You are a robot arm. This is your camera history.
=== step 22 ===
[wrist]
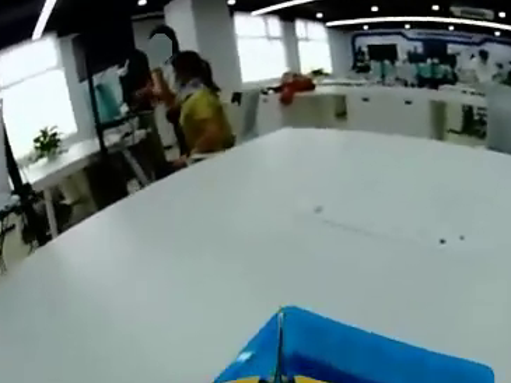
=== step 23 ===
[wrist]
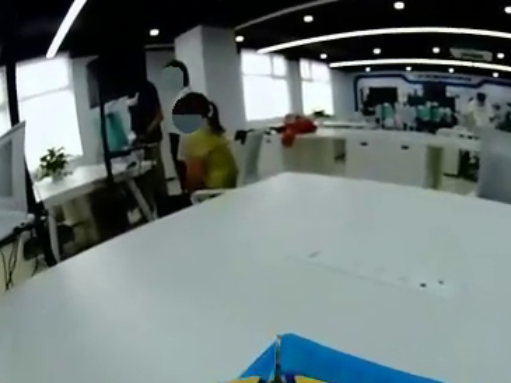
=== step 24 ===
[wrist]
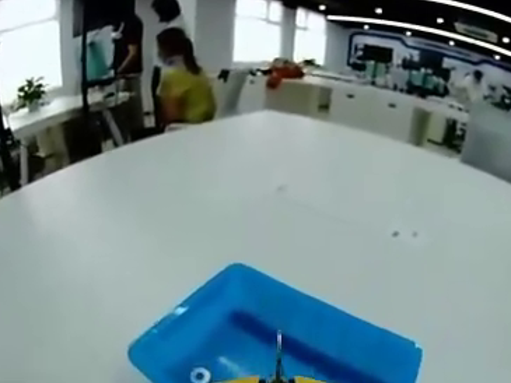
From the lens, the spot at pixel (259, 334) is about 0.23 metres away.
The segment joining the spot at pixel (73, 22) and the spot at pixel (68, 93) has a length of 2.62 metres.
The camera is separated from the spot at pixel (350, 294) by 0.28 metres.
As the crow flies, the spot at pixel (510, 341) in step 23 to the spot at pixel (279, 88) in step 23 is 6.10 metres.
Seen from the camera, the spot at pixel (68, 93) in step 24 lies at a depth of 3.57 metres.
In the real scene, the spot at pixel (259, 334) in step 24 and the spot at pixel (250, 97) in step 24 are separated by 3.13 metres, point to point.
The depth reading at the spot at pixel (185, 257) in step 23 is 0.55 metres.
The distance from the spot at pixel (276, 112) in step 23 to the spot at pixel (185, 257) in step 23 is 5.64 metres.
